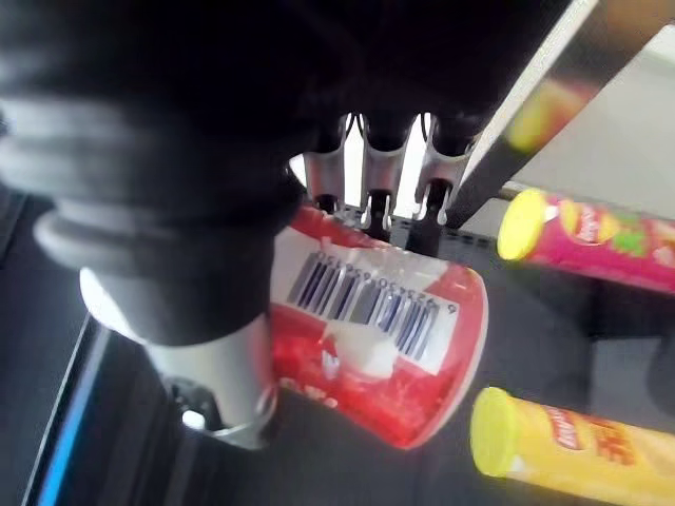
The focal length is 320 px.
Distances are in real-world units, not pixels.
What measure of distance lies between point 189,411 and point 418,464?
1.469ft

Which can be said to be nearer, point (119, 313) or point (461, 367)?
point (119, 313)

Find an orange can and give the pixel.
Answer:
(559, 454)

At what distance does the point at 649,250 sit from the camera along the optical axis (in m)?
0.28

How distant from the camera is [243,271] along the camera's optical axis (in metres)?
0.06

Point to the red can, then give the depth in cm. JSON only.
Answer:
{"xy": [390, 337], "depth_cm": 9.0}

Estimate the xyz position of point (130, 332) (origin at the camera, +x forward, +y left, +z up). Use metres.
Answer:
(0.067, 0.042, -0.014)

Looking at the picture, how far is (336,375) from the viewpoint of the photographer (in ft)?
0.29

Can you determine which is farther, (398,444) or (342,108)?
(398,444)

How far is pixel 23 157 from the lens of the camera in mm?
45

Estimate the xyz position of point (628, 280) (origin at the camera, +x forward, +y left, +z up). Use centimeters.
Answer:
(29.5, -27.8, -1.5)

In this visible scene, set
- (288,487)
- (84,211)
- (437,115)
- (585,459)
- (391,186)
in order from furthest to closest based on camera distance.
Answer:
1. (288,487)
2. (585,459)
3. (391,186)
4. (437,115)
5. (84,211)

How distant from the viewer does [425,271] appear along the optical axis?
0.10 metres

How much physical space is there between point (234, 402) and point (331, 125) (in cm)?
9.9

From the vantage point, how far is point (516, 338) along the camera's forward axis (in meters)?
0.47

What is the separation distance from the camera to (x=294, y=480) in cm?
42.1

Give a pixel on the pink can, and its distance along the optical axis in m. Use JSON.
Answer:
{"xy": [596, 248], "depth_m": 0.283}

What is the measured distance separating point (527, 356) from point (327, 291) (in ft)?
1.59

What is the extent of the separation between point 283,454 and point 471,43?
0.48 meters

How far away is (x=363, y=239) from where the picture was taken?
0.349 feet
